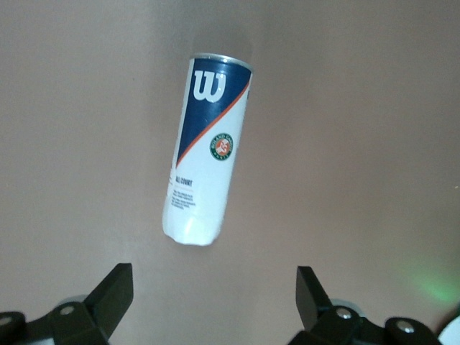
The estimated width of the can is 6.8 centimeters.
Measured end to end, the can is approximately 21.1 centimeters.
